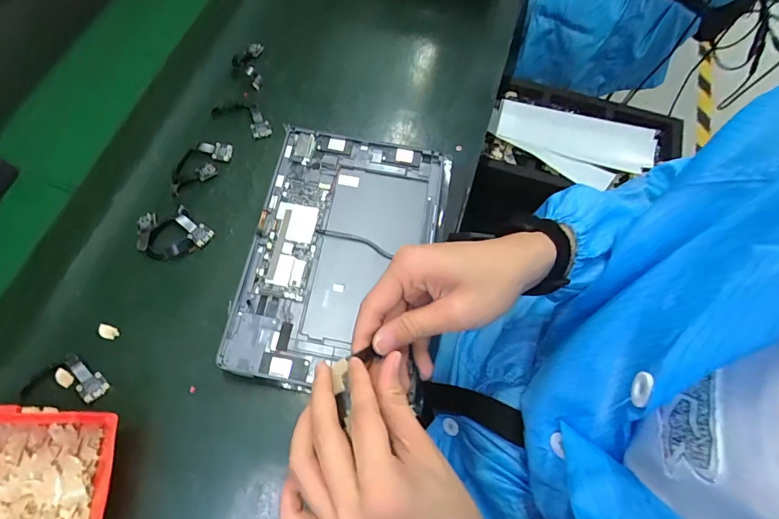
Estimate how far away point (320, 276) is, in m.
0.396
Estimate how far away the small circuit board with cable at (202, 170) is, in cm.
46.4
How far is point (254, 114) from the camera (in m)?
0.491
